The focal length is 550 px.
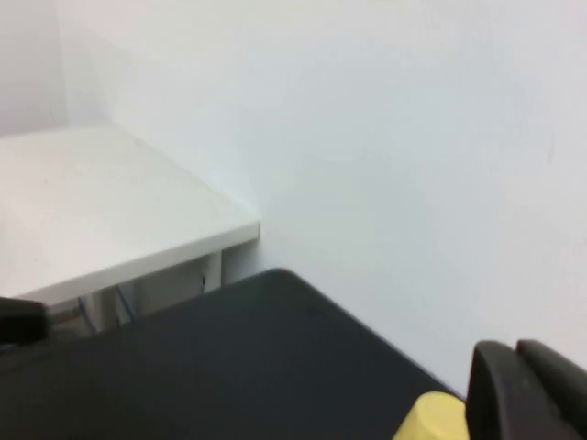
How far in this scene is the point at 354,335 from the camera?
76.8 cm

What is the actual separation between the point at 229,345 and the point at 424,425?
322 mm

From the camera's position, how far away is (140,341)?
28.57 inches

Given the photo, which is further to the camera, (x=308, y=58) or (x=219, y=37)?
(x=219, y=37)

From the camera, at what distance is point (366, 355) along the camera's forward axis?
2.412 feet

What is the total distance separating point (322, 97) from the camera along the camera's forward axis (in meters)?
0.743

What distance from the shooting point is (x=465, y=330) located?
0.659 metres

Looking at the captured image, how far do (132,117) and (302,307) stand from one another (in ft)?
2.115

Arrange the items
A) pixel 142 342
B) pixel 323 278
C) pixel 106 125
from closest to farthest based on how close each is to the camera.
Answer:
pixel 142 342, pixel 323 278, pixel 106 125

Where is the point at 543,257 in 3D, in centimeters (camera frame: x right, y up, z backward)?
(25.7, -3.0, -55.9)

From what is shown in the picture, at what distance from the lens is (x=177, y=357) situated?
0.703 meters

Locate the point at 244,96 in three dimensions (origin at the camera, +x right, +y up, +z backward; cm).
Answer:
(-6.7, 20.7, -87.9)

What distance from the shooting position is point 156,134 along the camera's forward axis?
114.9cm

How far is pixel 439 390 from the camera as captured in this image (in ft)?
2.269

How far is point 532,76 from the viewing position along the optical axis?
52.1cm

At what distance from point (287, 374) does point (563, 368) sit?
0.618m

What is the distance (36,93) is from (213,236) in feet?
2.595

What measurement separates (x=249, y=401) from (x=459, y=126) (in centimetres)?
39.0

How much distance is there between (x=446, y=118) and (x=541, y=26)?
0.431ft

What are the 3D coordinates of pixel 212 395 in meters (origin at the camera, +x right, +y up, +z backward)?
(-0.087, -0.198, -0.653)

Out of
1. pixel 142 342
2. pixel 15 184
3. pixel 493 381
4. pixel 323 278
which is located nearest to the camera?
pixel 493 381

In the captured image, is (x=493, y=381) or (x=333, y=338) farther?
(x=333, y=338)
